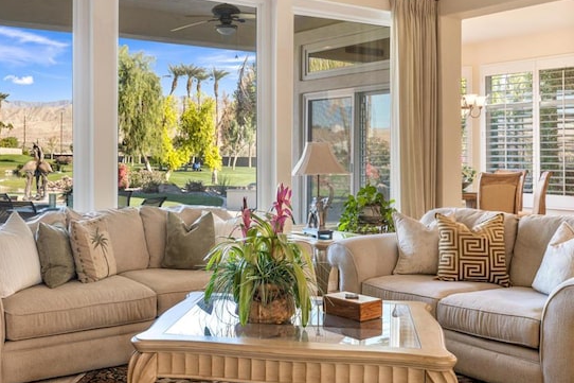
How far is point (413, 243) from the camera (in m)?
4.137
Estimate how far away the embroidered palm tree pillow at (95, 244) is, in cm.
383.8
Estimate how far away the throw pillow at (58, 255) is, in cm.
373.0
